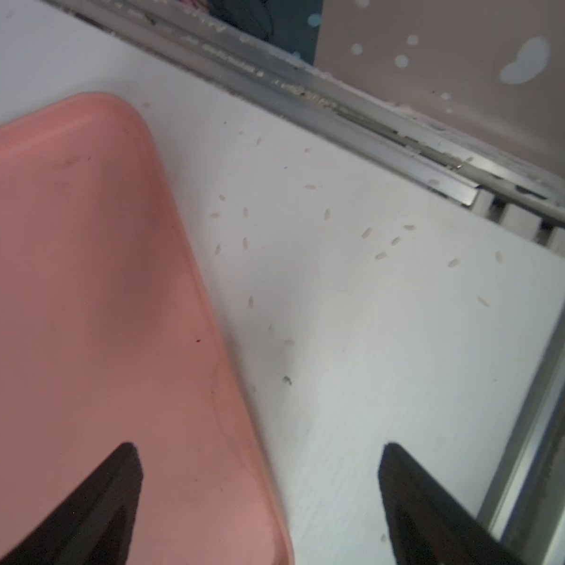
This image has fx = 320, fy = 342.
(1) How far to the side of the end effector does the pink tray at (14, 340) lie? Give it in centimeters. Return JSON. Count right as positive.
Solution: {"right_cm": -13.7}
